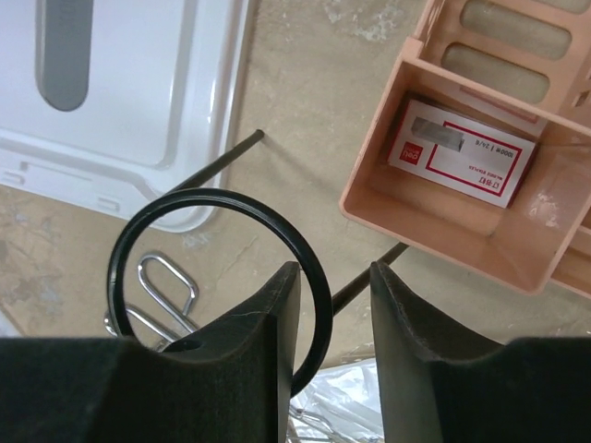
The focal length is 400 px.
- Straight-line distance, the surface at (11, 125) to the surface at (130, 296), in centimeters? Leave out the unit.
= 13.6
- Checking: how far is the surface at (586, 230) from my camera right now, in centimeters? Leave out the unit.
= 15.7
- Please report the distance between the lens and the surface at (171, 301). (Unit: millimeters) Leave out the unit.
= 293
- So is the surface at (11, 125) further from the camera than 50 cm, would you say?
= no
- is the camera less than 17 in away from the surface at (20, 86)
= yes
